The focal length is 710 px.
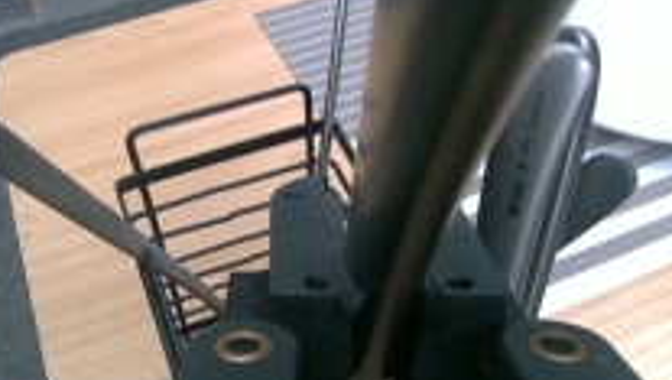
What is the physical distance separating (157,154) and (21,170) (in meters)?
0.262

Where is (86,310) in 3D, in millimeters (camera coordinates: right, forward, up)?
(-128, 351, -62)

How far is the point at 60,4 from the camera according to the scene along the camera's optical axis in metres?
1.527

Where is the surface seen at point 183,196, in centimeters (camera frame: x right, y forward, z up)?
(-8.8, 40.1, -0.4)

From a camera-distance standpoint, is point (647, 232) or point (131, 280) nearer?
point (131, 280)

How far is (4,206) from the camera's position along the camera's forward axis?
3.787 ft

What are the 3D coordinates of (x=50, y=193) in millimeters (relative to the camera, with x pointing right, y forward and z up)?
(-72, 173, -1)

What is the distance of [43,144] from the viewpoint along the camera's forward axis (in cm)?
42.9

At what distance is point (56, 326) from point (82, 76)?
7.73 inches

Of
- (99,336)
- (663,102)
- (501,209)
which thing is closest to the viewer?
(501,209)

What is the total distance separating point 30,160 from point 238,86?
0.302 m

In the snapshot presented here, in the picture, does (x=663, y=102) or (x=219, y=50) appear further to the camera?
(x=219, y=50)

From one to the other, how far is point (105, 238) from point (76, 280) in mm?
188

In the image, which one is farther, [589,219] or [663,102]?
[663,102]

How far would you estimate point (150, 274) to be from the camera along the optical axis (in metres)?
0.204

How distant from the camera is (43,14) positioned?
150.9cm

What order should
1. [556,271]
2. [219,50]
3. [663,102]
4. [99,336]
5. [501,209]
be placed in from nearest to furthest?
1. [501,209]
2. [99,336]
3. [556,271]
4. [663,102]
5. [219,50]

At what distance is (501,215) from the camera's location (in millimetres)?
164

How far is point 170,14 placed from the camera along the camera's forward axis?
1.698 ft

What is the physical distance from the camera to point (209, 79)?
18.46 inches

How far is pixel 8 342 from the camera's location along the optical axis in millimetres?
990

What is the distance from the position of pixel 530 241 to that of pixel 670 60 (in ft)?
1.212

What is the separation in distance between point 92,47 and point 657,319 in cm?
39.4
